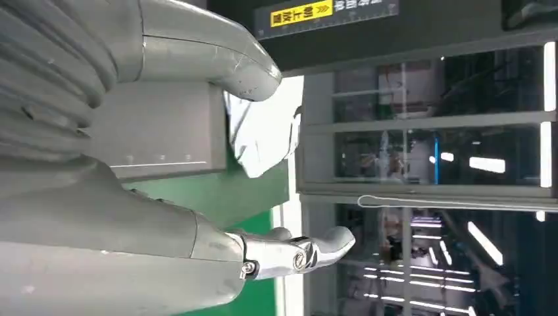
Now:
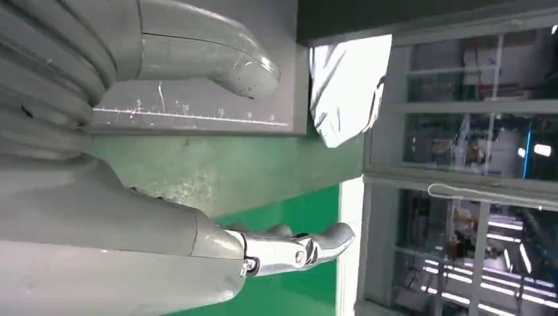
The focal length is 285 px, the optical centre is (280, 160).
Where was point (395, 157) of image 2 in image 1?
[328, 173]
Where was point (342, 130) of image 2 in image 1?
[262, 161]
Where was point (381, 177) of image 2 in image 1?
[317, 194]
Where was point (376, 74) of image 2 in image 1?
[292, 106]
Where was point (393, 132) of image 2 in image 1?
[325, 150]
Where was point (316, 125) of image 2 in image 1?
[237, 157]
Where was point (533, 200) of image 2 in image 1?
[445, 202]
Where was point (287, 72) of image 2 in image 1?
[202, 112]
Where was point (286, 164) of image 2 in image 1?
[210, 199]
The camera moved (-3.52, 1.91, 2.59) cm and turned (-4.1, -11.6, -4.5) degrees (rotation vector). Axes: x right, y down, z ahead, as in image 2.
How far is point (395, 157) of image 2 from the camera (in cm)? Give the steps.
Same point in image 1: (328, 173)
Lens distortion: small
With the camera's turn undone = (328, 173) rotated by (4.1, 11.6, 4.5) degrees = (390, 159)
Shift in x = 390 - 395 = -5 px, too small to triangulate
Depth by eye ≈ 247.6 cm
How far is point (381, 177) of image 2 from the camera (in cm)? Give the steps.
Same point in image 1: (317, 194)
Lens distortion: small
With the camera's turn undone = (317, 194) rotated by (4.1, 11.6, 4.5) degrees = (375, 180)
Shift in x = 375 - 381 = -6 px, too small to triangulate
Depth by eye ≈ 238.0 cm
